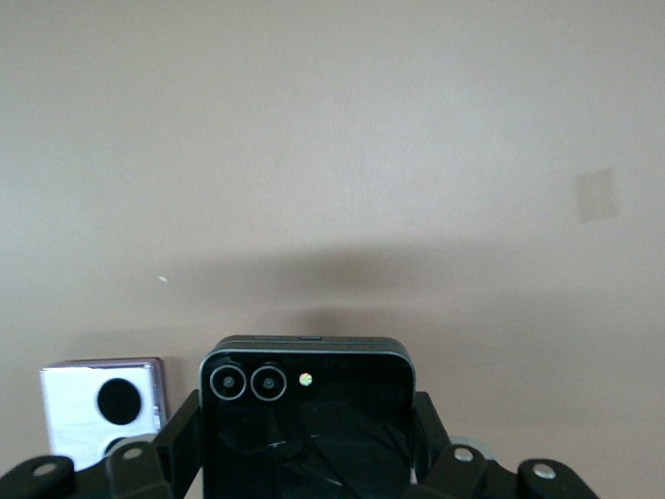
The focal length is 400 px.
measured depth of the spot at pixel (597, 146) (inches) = 9
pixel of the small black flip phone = (307, 417)
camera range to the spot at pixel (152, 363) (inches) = 10
